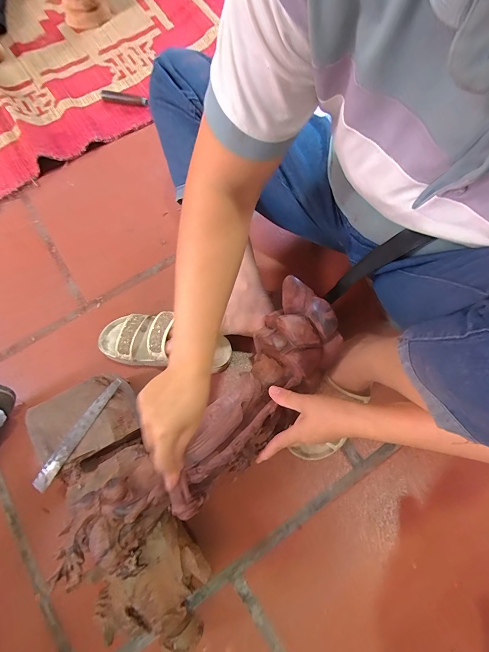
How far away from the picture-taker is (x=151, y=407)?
332mm

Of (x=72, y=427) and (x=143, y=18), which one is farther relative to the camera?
(x=143, y=18)

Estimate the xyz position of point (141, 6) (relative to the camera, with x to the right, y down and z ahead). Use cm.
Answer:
(-27.6, -86.0, 80.1)

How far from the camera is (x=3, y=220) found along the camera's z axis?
61.7 cm

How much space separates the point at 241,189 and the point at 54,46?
904 mm

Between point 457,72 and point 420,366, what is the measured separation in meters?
0.192

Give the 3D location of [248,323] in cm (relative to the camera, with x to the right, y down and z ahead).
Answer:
(0.7, -0.4, 47.1)

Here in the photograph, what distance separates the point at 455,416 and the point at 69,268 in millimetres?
652

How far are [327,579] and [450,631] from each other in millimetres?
177

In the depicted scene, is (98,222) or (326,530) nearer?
(326,530)

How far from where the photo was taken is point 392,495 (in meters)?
0.484

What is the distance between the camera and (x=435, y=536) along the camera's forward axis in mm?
462

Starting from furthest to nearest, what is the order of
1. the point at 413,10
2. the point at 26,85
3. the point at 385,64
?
the point at 26,85, the point at 385,64, the point at 413,10

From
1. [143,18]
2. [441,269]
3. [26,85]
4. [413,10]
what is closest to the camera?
[413,10]

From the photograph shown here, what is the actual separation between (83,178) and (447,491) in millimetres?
918

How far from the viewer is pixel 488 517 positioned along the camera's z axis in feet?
1.538

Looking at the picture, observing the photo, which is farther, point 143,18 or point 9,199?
point 143,18

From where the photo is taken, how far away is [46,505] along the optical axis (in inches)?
18.98

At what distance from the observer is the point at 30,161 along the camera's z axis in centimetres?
64.3

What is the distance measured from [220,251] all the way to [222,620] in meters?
0.528

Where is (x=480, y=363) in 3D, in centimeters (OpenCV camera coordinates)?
(14.7, 2.3, 18.5)

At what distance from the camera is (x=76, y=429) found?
1.386 ft

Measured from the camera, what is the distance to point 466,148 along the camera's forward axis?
18.1 centimetres
